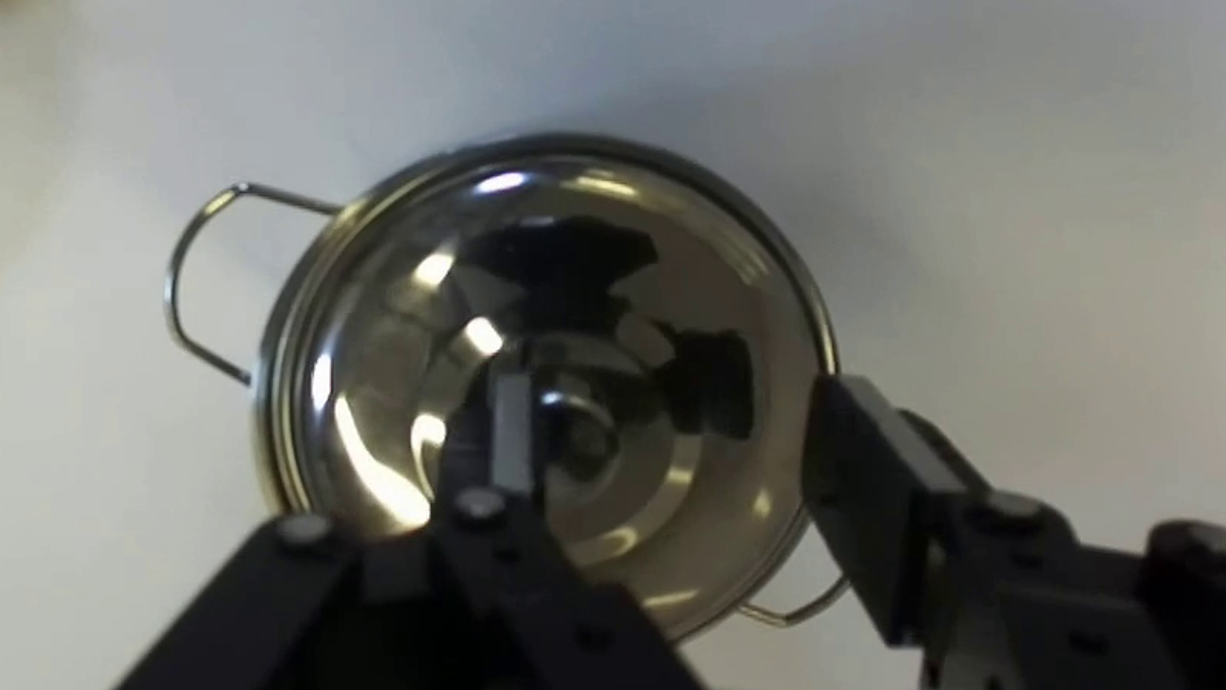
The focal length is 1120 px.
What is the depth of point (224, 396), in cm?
25.6
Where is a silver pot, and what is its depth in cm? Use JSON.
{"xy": [552, 281], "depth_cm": 17.1}
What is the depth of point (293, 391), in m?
0.18
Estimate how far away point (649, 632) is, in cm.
9.9
